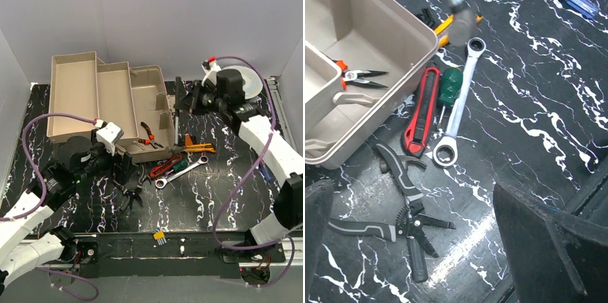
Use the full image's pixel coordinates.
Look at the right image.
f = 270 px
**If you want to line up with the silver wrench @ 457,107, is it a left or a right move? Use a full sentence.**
In the photo, the silver wrench @ 457,107 is found to the right of the gripper.

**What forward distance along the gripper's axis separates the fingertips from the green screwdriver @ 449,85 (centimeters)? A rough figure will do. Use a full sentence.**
In the gripper's forward direction, the gap from the tips to the green screwdriver @ 449,85 measures 25 centimeters.

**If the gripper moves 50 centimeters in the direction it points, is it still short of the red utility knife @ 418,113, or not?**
No.

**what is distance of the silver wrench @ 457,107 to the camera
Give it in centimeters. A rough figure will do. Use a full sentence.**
The estimated depth of the silver wrench @ 457,107 from the camera is 42 centimeters.

